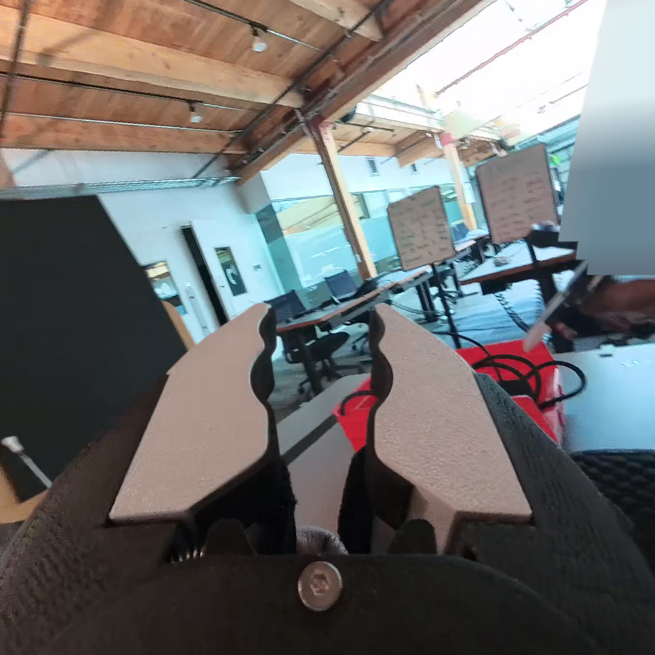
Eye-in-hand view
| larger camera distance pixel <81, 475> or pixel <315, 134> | pixel <315, 134> |
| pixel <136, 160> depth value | 16 feet |
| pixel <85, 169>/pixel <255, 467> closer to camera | pixel <255, 467> |
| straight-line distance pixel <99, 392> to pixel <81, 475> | 2 feet |
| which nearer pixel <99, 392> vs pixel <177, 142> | pixel <99, 392> |
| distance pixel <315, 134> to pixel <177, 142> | 6 feet |
